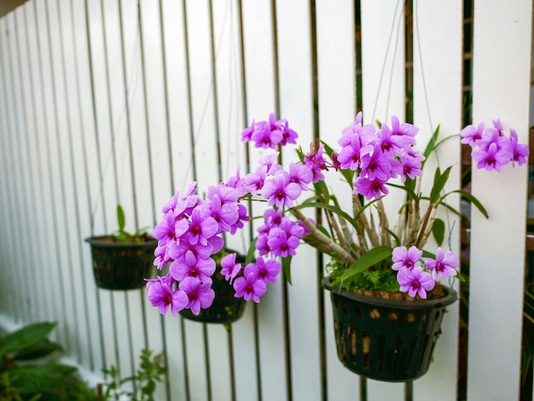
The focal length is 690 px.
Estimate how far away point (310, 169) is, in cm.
99.3
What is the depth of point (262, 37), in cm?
140.1
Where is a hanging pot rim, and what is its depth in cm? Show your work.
Position in the image: (396, 303)
Opposite edges: (322, 286), (452, 303)
Size in pixels = √((452 - 322)² + (303 - 286)²) = 131 px
Real size ≈ 19.4 cm
Depth = focal length · real size / size in pixels = 690 · 19.4 / 131 = 102.2 cm
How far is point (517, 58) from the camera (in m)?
1.066
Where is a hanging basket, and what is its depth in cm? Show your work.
Position in the image: (385, 334)
Opposite edges: (334, 328), (437, 337)
Size in pixels = √((437 - 334)² + (337 - 328)²) = 103 px
Real size ≈ 15.8 cm
Depth = focal length · real size / size in pixels = 690 · 15.8 / 103 = 105.8 cm
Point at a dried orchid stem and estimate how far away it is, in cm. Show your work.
Position in the image: (324, 240)
Opposite edges: (292, 210), (351, 264)
Size in pixels = √((351 - 292)² + (264 - 210)²) = 80 px
Real size ≈ 13.0 cm
Depth = focal length · real size / size in pixels = 690 · 13.0 / 80 = 112.1 cm
